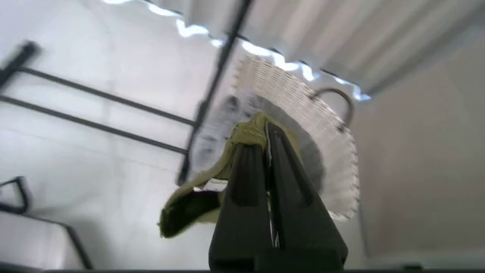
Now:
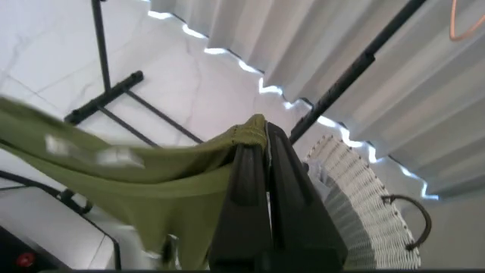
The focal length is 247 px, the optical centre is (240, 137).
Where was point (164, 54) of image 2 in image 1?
[56, 15]
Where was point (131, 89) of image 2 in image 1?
[28, 66]
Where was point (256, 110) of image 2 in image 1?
[184, 56]
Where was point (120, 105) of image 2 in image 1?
[20, 86]
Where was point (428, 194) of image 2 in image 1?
[360, 96]
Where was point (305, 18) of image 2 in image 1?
out of view
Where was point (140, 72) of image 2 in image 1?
[31, 42]
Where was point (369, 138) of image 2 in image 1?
[300, 56]
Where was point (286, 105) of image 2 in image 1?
[213, 42]
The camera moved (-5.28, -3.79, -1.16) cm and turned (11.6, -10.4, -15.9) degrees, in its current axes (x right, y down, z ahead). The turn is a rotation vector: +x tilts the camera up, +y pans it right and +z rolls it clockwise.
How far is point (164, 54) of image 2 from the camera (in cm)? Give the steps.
Match in image 1: (56, 15)
Lens distortion: small
Corrected for the turn = (56, 15) rotated by (-11.6, 10.4, 15.9) degrees = (155, 48)
Parallax in x = 155 − 164 = -9 px, too small to triangulate
Estimated depth ≈ 133.1 cm
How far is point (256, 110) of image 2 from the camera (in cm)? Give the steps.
Match in image 1: (184, 56)
Lens distortion: small
Corrected for the turn = (184, 56) rotated by (-11.6, 10.4, 15.9) degrees = (247, 104)
Parallax in x = 247 − 256 = -9 px, too small to triangulate
Estimated depth ≈ 134.1 cm
